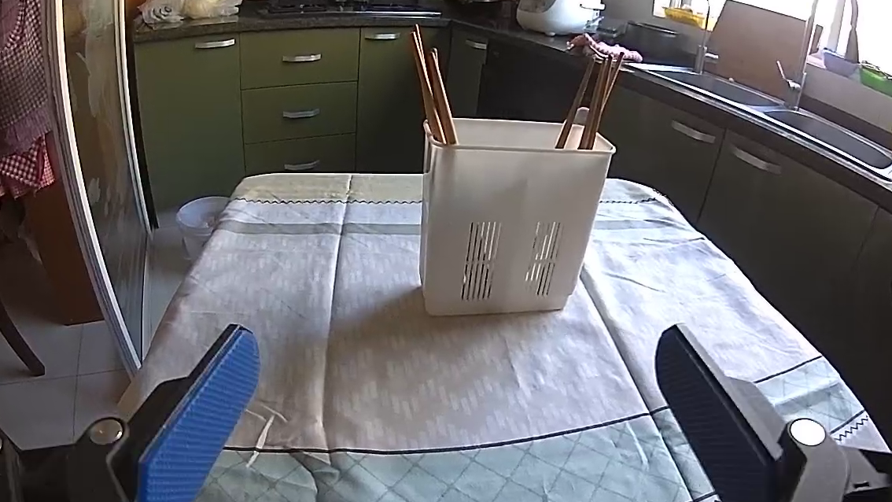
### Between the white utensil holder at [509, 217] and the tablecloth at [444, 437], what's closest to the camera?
the tablecloth

